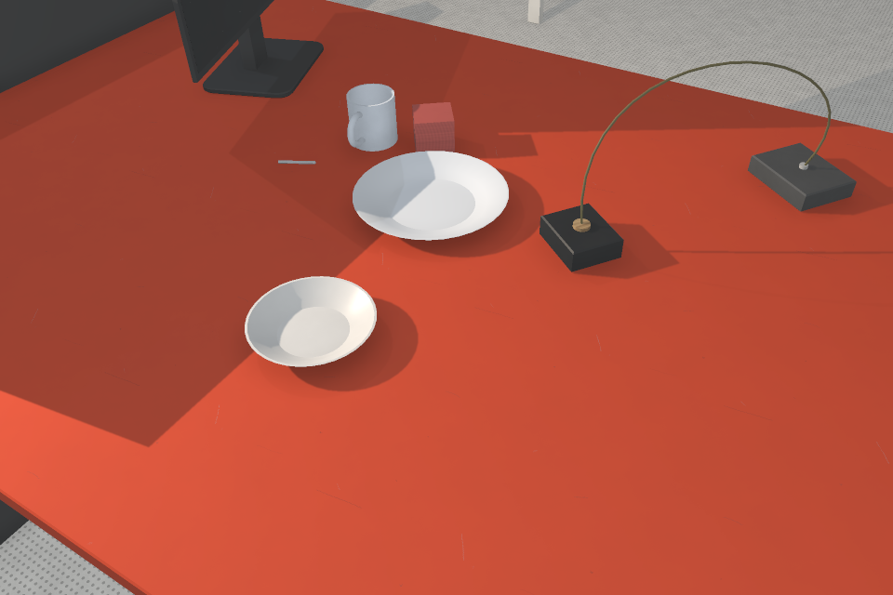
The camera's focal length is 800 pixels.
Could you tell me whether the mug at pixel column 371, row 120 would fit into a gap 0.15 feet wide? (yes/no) no
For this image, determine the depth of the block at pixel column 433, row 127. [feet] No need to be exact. 4
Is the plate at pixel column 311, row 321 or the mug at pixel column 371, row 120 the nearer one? plate
